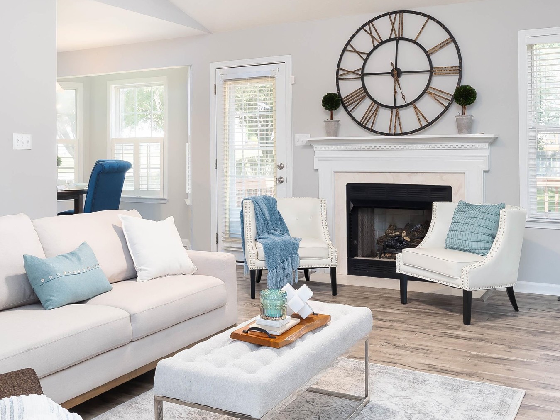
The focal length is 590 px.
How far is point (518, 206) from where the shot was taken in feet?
16.4

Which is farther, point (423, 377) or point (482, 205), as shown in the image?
point (482, 205)

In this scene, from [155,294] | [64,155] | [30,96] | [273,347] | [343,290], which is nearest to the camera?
[273,347]

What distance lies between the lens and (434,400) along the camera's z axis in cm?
289

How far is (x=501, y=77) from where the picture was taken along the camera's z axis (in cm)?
503

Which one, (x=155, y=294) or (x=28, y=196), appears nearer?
(x=155, y=294)

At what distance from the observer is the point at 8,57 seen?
4.21 meters

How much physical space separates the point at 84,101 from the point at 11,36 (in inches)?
143

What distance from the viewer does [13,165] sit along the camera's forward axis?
170 inches

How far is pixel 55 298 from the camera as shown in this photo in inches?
110

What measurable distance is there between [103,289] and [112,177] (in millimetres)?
2392

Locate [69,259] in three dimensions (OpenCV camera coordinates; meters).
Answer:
(-1.07, 0.25, 2.98)

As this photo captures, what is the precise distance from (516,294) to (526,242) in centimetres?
45

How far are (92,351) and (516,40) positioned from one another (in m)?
4.21

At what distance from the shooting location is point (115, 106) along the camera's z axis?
7.73m

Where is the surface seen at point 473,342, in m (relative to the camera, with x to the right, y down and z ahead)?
(1.21, 0.82, 3.82)

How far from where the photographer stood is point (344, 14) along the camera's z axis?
5526mm

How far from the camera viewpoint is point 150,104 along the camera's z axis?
7509 millimetres

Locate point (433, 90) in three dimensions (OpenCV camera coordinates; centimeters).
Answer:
(135, -106, 523)

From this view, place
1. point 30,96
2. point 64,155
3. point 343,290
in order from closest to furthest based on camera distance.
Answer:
point 30,96 < point 343,290 < point 64,155

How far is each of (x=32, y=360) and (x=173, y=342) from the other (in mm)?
907

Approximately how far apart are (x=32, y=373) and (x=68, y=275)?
1.06 meters

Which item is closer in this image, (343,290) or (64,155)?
(343,290)
